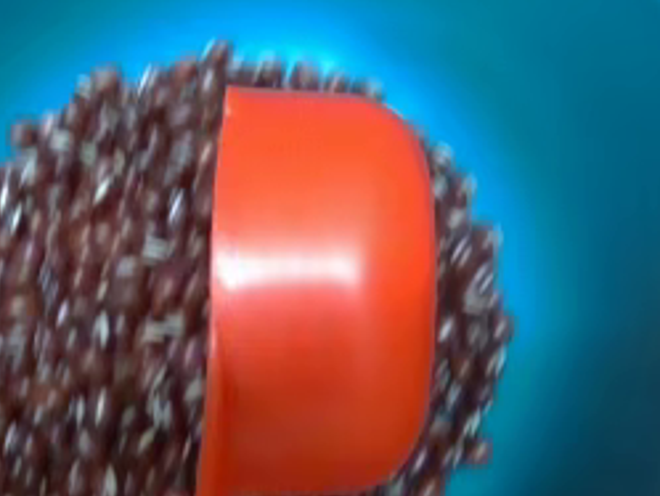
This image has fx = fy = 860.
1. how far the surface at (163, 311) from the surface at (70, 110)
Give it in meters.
about 0.058 meters
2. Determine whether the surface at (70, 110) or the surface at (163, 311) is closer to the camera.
the surface at (163, 311)
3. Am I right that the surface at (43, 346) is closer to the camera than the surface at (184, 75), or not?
yes
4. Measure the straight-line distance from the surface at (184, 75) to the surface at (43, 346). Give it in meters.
about 0.073 meters
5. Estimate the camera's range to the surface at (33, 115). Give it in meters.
about 0.197 meters
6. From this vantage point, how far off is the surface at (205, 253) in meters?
about 0.179 meters
